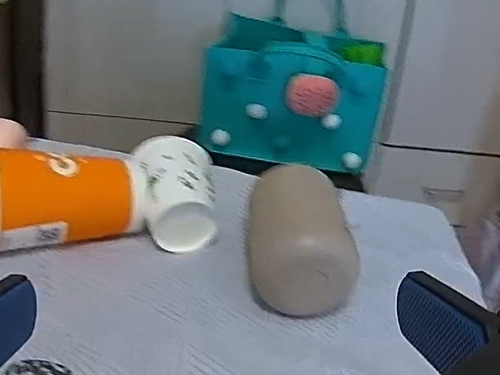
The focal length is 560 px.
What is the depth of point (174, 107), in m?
1.14
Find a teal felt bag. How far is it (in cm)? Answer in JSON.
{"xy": [293, 100], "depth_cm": 88.7}
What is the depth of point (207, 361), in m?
0.35
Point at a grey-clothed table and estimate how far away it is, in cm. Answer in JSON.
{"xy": [163, 347], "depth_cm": 35.5}
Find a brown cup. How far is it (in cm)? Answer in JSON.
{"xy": [297, 243], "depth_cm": 37.3}
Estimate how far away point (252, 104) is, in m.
0.93
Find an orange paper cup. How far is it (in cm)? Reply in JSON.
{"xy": [53, 198], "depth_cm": 40.6}
